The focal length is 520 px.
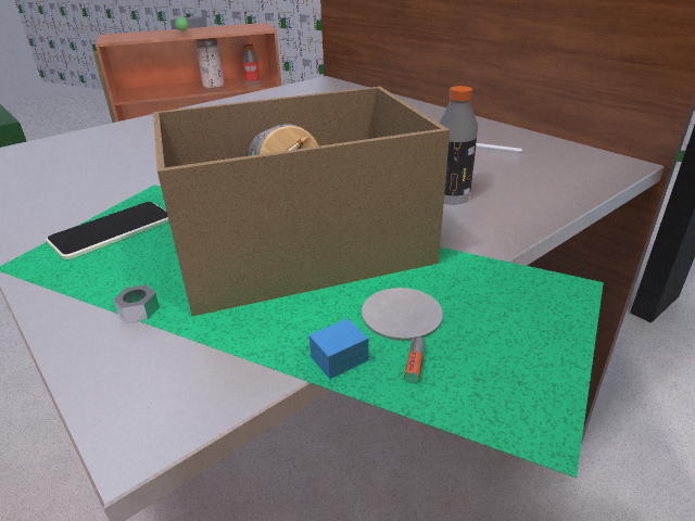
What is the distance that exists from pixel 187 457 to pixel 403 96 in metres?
1.077

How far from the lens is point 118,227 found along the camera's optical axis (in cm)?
72.6

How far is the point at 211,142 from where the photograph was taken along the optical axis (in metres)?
0.669

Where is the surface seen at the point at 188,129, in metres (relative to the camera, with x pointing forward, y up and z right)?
(0.652, 0.165, -0.201)

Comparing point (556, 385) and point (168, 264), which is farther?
point (168, 264)

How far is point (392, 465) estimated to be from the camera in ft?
4.196

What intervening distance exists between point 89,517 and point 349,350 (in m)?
1.051

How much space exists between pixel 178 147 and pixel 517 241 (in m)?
0.457

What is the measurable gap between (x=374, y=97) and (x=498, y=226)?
0.816ft

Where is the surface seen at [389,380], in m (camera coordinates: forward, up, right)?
(0.478, -0.111, 0.039)

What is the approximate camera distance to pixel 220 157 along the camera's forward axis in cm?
68.4

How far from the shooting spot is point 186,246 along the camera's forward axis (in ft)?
1.711

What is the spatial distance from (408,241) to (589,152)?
0.527 meters

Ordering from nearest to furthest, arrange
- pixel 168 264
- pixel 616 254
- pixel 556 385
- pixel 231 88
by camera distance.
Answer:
pixel 556 385
pixel 168 264
pixel 616 254
pixel 231 88

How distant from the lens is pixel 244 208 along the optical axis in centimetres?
52.1

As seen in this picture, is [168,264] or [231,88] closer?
[168,264]

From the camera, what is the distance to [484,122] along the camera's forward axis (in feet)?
3.626

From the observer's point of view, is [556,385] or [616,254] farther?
[616,254]

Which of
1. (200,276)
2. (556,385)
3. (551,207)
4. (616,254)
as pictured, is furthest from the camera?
(616,254)

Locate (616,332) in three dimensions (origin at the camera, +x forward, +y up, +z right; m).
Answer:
(1.075, -0.150, 0.559)

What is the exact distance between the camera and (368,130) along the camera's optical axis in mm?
733

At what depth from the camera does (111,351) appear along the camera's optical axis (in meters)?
0.523

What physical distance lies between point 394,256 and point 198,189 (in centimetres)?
24.1
